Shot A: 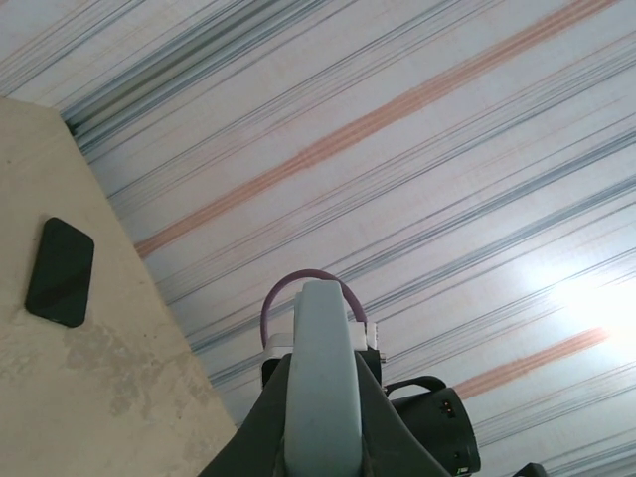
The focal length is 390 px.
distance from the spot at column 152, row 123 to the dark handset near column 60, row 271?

roughly 336 mm

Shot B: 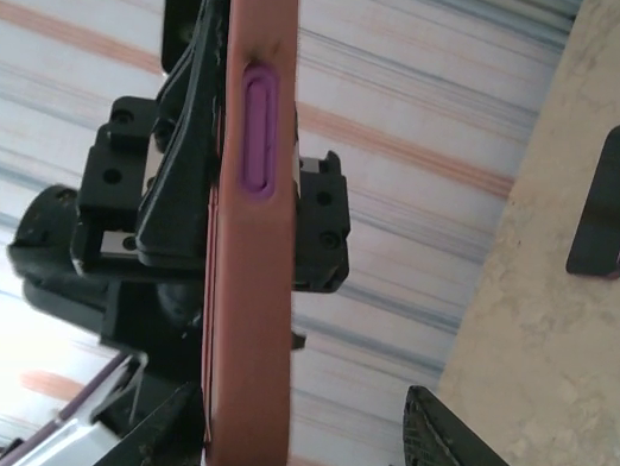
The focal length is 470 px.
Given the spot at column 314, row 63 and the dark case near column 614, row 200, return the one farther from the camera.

the spot at column 314, row 63

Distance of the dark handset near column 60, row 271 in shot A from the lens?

roughly 499 mm

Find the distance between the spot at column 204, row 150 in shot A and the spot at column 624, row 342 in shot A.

roughly 842 mm

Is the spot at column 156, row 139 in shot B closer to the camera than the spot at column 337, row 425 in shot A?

no

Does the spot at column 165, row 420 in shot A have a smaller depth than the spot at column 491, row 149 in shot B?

yes

